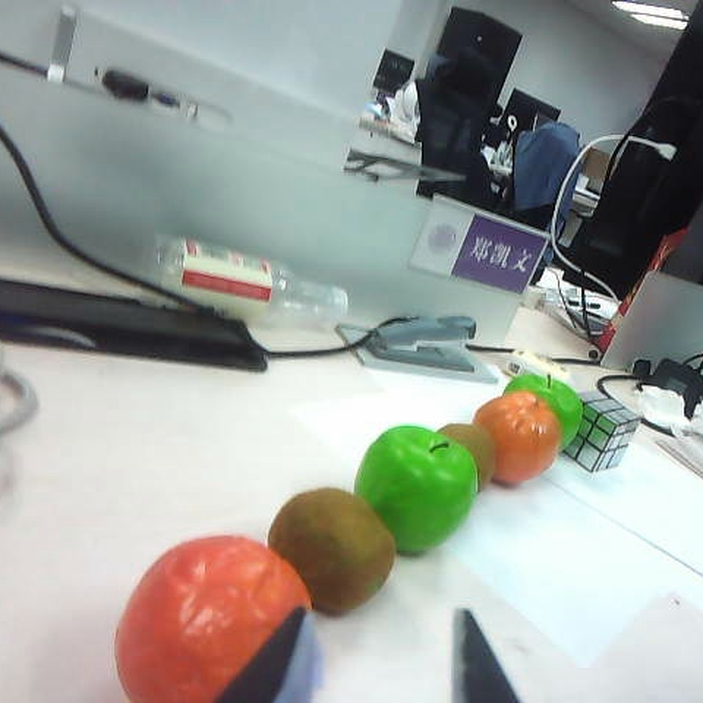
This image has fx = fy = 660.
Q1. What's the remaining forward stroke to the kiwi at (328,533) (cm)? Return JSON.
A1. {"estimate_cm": 19.7}

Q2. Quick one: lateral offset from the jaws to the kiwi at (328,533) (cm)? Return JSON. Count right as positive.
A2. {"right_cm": -5.6}

